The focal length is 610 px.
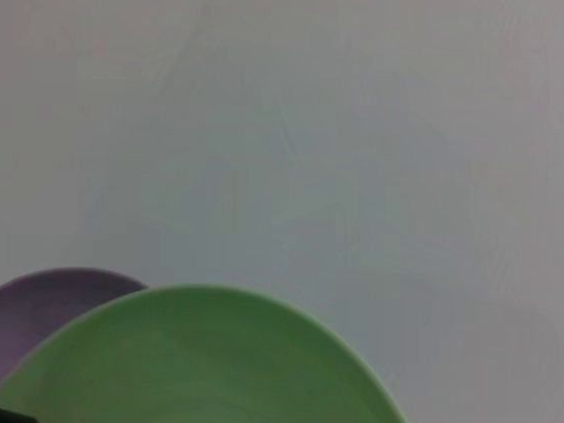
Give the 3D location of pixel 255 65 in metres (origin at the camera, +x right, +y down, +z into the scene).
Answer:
(-0.028, -0.152, 0.639)

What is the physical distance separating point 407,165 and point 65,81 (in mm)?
365

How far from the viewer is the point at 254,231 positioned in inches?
23.43

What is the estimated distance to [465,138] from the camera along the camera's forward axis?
1.967ft

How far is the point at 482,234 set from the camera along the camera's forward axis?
57.5 cm

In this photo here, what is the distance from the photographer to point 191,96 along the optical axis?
63.6 cm

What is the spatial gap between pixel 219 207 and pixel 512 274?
0.282m

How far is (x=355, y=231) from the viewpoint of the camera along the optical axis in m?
0.587

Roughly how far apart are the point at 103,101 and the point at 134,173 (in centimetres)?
8.7

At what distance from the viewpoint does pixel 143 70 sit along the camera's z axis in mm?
647

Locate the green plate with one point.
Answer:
(201, 381)

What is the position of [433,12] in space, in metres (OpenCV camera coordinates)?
(0.154, -0.204, 0.634)

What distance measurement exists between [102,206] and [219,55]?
7.81 inches

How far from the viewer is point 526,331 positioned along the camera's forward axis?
0.548 m

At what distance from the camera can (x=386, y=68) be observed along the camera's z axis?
625 millimetres
